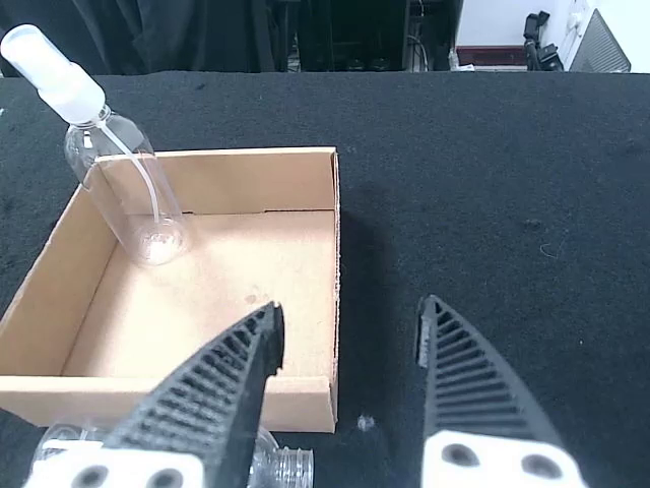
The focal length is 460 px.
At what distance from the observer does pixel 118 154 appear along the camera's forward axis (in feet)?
0.723

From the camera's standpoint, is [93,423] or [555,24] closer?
[93,423]

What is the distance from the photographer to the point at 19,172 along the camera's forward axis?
34.2 centimetres

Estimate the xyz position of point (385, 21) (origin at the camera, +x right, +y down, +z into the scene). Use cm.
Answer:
(17.4, -57.5, 122.4)

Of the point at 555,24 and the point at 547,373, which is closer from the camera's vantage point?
the point at 547,373

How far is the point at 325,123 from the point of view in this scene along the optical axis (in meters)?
0.349

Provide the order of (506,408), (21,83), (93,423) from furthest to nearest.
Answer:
(21,83) > (93,423) > (506,408)

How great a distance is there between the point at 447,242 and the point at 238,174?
0.129 m

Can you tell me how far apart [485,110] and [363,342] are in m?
0.208

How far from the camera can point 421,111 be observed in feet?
1.142

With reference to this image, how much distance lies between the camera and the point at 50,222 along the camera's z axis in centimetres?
30.9

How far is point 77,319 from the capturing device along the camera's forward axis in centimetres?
25.1

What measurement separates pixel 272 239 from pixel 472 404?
19.9 cm

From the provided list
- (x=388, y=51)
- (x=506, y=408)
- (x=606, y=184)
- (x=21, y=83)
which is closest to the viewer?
(x=506, y=408)

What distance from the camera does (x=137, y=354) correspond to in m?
0.242

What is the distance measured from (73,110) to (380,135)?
203mm

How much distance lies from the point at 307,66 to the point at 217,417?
4.204 ft

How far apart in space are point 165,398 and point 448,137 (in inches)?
11.17

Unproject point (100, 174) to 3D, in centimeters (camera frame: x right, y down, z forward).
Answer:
(-10.8, -3.2, 22.6)

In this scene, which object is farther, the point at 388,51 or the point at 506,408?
the point at 388,51

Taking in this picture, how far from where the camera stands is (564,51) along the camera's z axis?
965 mm

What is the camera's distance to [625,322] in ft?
0.761

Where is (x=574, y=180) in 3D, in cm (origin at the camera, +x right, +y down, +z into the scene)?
(16.1, -3.7, 29.3)
